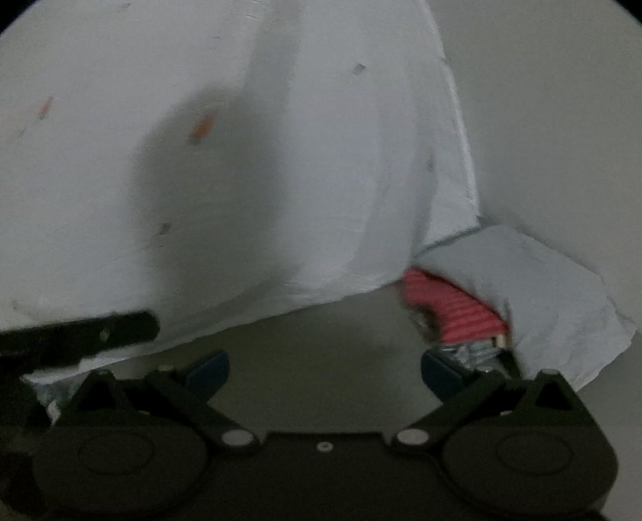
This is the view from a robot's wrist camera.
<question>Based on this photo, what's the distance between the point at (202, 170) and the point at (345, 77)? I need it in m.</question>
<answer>0.322 m.</answer>
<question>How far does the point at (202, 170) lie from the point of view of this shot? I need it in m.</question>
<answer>0.505 m.</answer>
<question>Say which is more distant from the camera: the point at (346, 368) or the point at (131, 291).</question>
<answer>The point at (131, 291).</answer>
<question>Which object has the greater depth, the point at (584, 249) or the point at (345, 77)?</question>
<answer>The point at (345, 77).</answer>
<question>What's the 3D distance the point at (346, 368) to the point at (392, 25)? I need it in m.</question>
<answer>0.658 m.</answer>
